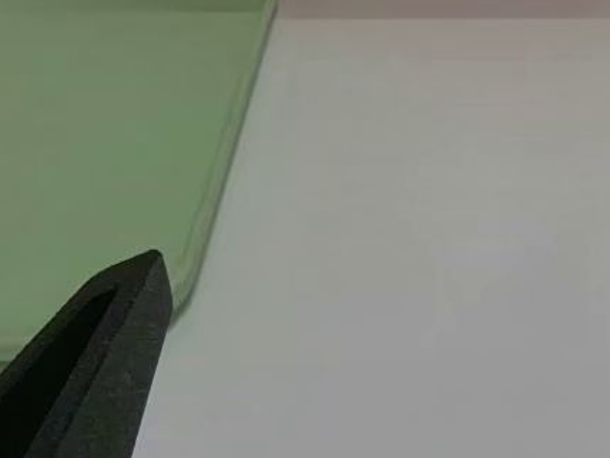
Estimate the camera's range to the surface at [463, 344]. A rough figure will do. Answer: 261 mm.
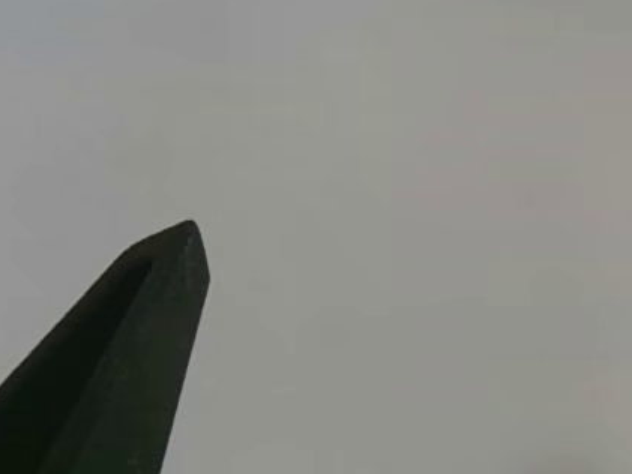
Estimate the camera's range to the surface at [281, 51]. A rough figure will do. Answer: 336 mm.
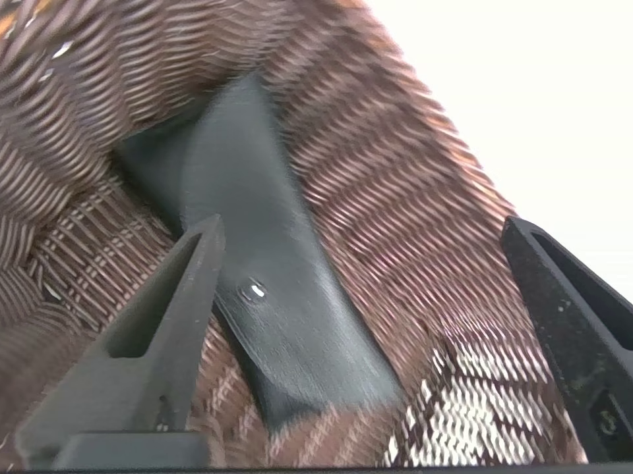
Estimate the camera's range to the black pouch at [280, 277]. A rough figure will do. Answer: 204 mm.
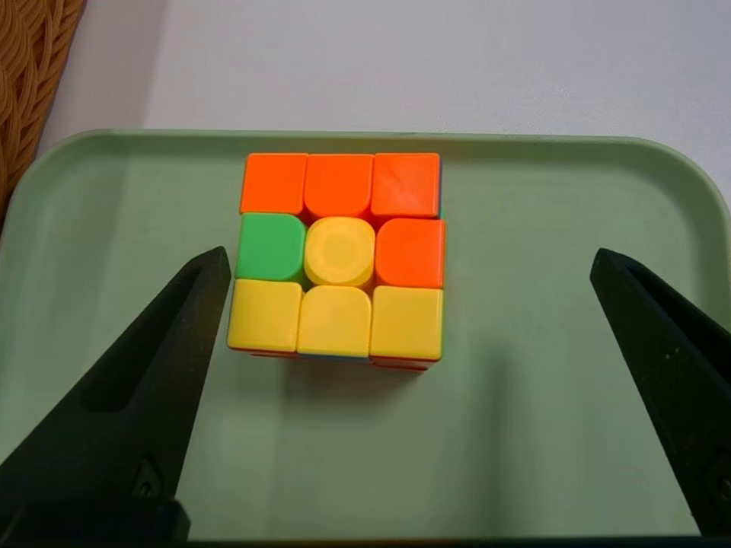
Estimate the camera's range to the multicoloured plastic puzzle cube at [337, 251]. A rough figure will do. Answer: 129 mm.
